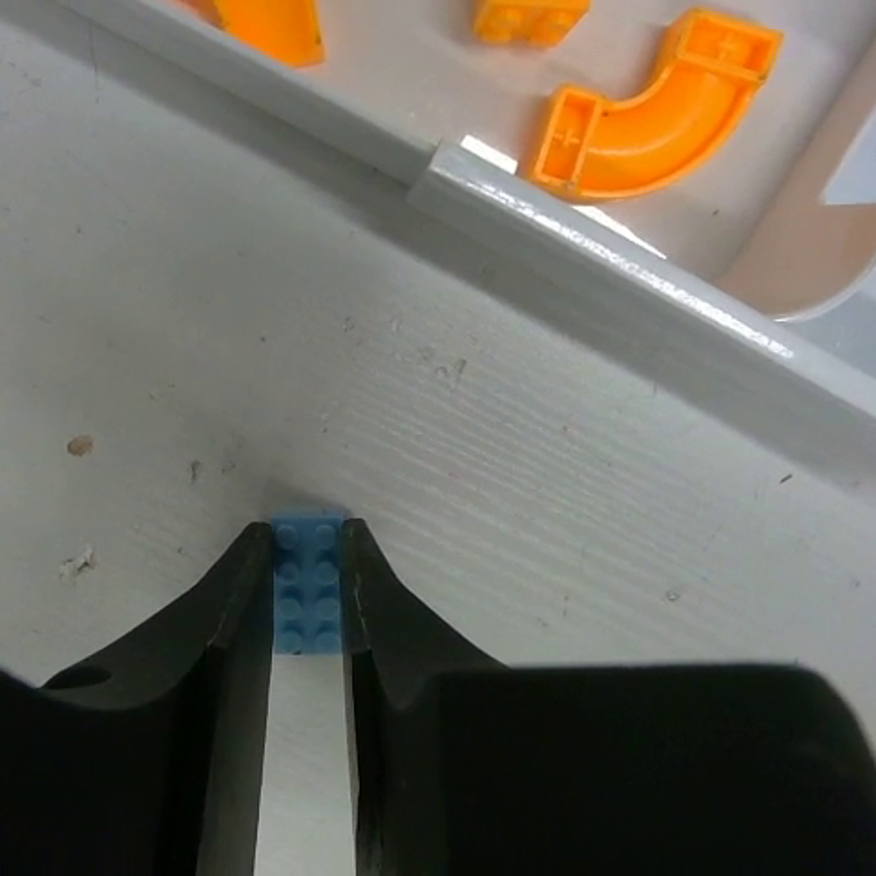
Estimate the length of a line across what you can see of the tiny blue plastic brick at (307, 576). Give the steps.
True span: about 2.8 cm
Edges: (307, 515), (307, 654)
Span in pixels = 654 - 515 = 139 px
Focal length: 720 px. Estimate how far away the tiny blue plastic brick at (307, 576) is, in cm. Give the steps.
Depth = focal length * true span / span in pixels = 720 * 2.8 / 139 = 14.5 cm
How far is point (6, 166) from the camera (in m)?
0.135
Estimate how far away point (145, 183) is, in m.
0.135
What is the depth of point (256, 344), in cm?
14.2
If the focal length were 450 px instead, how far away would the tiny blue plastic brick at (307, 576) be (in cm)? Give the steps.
Depth = focal length * true span / span in pixels = 450 * 2.8 / 139 = 9.1 cm
